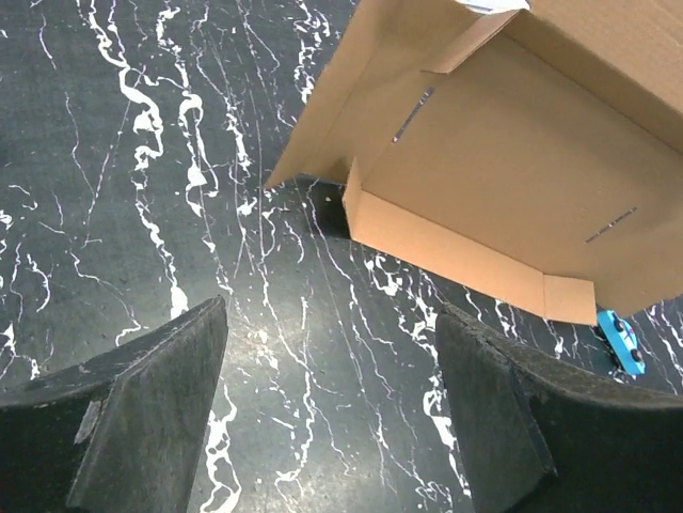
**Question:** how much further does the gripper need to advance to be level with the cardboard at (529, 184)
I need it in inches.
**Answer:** Something like 8.8 inches.

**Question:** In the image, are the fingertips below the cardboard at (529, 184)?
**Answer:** Yes.

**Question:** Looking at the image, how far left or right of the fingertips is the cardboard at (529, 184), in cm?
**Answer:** From here, 18.3 centimeters right.

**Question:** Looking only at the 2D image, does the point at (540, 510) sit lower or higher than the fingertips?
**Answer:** The point at (540, 510) is lower in the 2D image.

